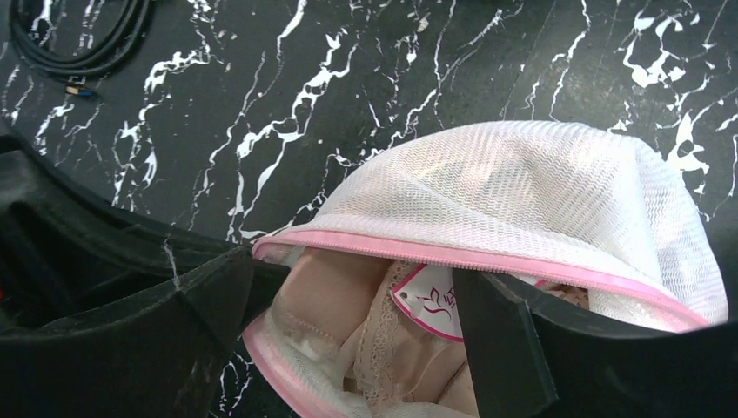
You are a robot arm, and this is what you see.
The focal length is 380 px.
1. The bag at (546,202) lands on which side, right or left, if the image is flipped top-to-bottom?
right
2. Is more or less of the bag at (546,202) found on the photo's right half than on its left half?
more
